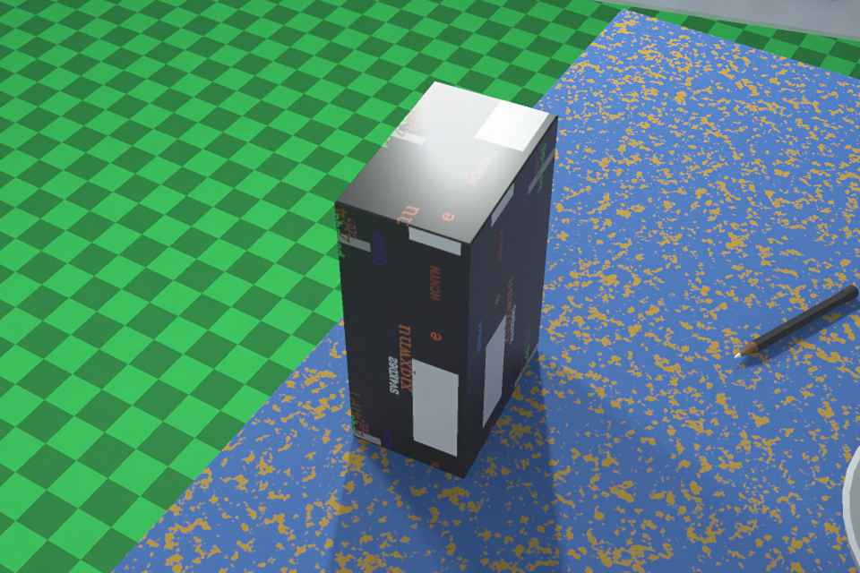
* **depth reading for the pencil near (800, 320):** 0.660m
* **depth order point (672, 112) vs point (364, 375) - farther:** Point (672, 112)
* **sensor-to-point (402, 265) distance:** 0.509m
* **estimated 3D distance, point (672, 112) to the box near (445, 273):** 0.365m
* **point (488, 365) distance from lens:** 0.568m
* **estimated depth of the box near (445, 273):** 0.500m
